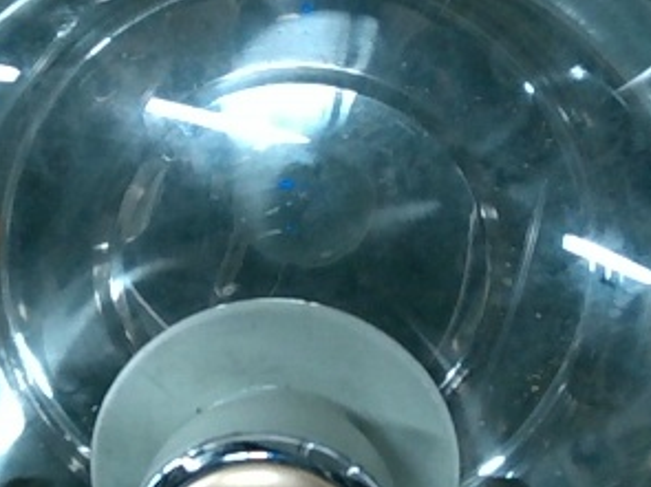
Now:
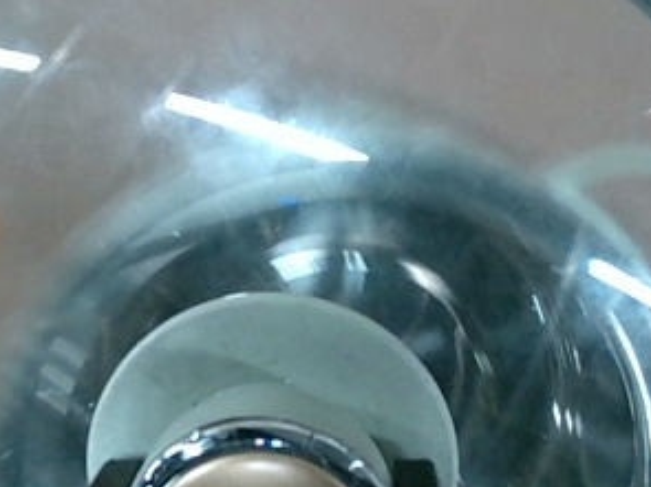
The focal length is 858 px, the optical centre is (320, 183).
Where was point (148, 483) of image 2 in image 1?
moved
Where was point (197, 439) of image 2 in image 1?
moved
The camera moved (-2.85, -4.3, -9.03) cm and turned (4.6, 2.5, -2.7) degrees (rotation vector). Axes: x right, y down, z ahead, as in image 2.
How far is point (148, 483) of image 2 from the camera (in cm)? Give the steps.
In image 1: it moved, so can't triangulate
Estimated depth ≈ 13.5 cm
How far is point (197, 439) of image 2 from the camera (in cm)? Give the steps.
In image 1: it moved, so can't triangulate
Estimated depth ≈ 13.5 cm
